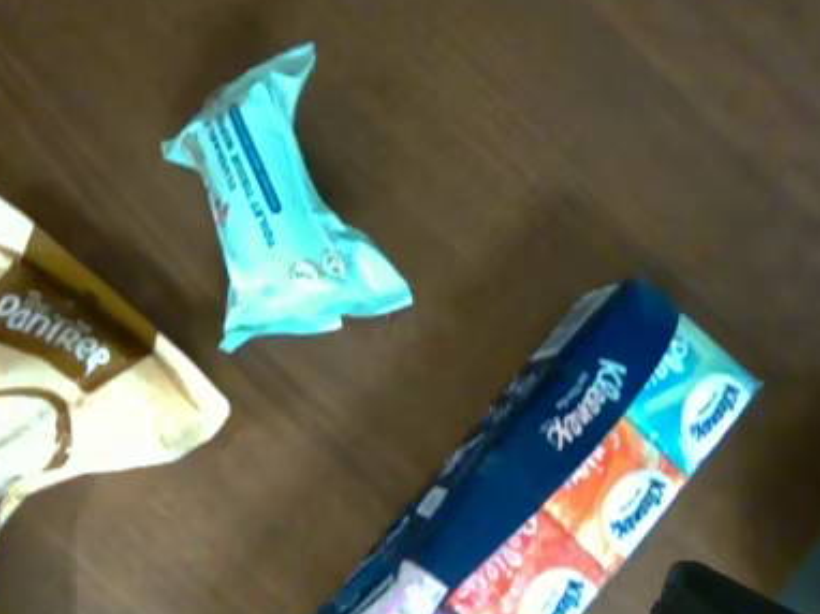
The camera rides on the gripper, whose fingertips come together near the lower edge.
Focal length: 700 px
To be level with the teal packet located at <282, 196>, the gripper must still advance 21.1 centimeters.
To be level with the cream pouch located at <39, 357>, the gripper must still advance 17.1 centimeters.
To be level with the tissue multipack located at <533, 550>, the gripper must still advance 14.3 centimeters.
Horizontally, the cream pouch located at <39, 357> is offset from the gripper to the left.
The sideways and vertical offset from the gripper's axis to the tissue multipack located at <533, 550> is 8.5 centimeters to the right and 11.7 centimeters down.
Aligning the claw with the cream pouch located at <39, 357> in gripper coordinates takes 10.8 centimeters to the left and 4.6 centimeters down.
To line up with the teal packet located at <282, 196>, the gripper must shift left.
